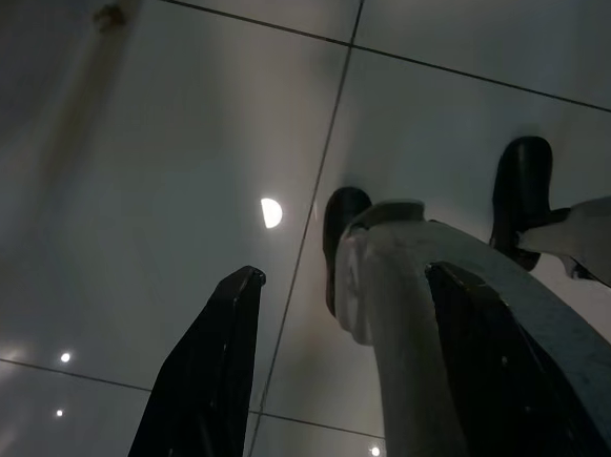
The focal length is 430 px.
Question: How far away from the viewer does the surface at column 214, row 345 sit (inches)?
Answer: About 3.1 in.

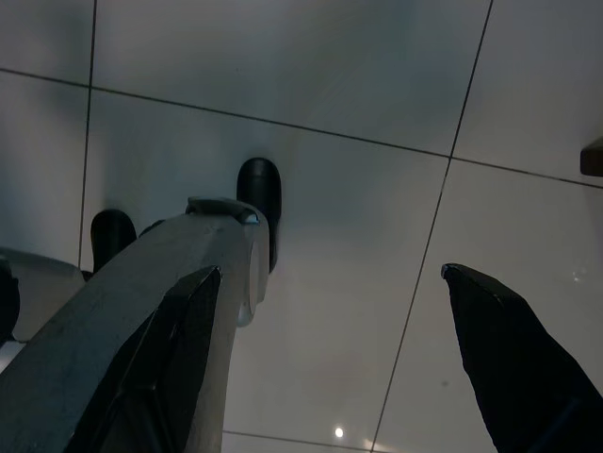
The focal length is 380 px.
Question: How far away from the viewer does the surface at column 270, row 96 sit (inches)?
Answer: About 21.5 in.

